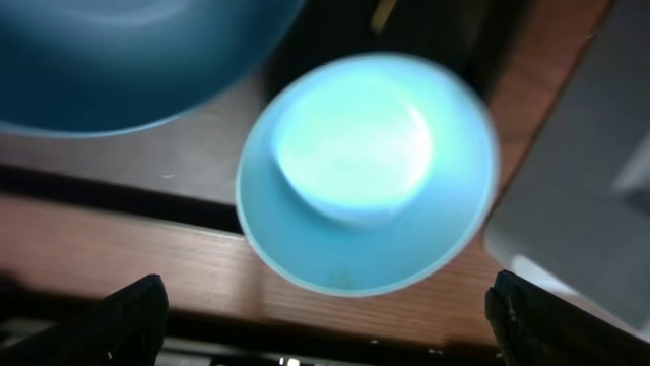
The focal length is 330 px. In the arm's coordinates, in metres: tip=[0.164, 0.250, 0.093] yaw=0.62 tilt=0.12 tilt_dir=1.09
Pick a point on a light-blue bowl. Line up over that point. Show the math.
Light-blue bowl: at (341, 259)
Where the gripper would land: (303, 178)
Gap right in the picture ≈ 0.020 m
Gap up in the picture ≈ -0.041 m
Picture right, in the arm's axes = (cos(yaw), sin(yaw)) = (cos(0.62), sin(0.62)) = (0.814, 0.581)
Picture up, in the arm's axes = (-sin(yaw), cos(yaw)) = (-0.581, 0.814)
Move = gap right × picture right + gap up × picture up = 0.020 × (0.814, 0.581) + (-0.041) × (-0.581, 0.814) = (0.040, -0.022) m
New position = tip + move = (0.164, 0.250) + (0.040, -0.022) = (0.204, 0.228) m
Distance to move = √(0.040² + (-0.022)²) = 0.046 m
Lined up before the move (within 0.02 m)? 0.046 ≥ 0.02, so no
